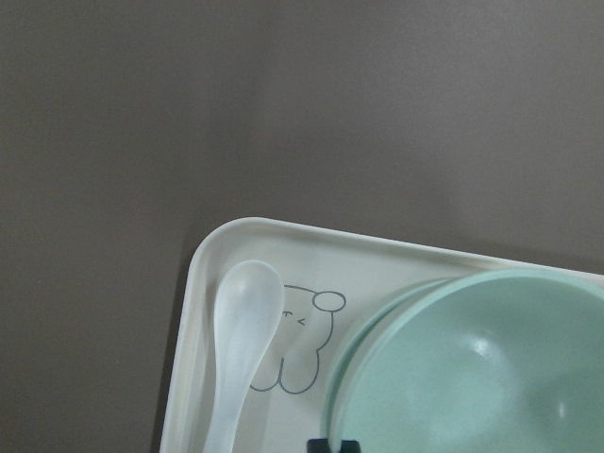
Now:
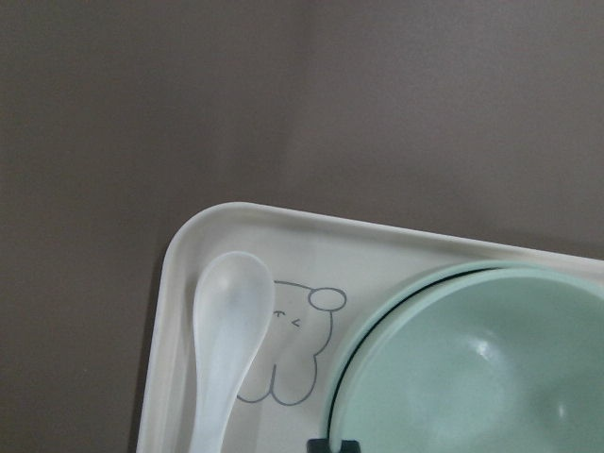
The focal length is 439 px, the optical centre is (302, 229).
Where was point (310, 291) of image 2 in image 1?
[314, 294]
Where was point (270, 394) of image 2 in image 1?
[278, 383]
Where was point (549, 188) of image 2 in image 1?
[527, 205]
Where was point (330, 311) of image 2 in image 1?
[331, 312]
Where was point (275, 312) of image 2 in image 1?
[283, 312]
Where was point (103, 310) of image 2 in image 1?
[134, 309]
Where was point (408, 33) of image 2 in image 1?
[403, 69]
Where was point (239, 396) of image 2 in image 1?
[251, 386]
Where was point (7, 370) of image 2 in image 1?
[50, 361]
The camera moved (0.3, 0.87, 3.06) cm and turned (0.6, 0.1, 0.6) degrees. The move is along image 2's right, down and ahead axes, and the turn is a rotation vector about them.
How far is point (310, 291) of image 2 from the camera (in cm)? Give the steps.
Match in image 1: (314, 294)
Lens distortion: small
Corrected for the turn = (314, 294) rotated by (-0.6, -0.1, -0.6) degrees = (314, 299)
Parallax in y = 299 - 291 = 8 px, too small to triangulate
Depth by eye ~ 21.8 cm
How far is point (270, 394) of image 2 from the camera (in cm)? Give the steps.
Match in image 1: (278, 383)
Lens distortion: small
Corrected for the turn = (278, 383) rotated by (-0.6, -0.1, -0.6) degrees = (279, 388)
Parallax in x = 279 - 270 = 9 px, too small to triangulate
Depth by eye ~ 22.0 cm
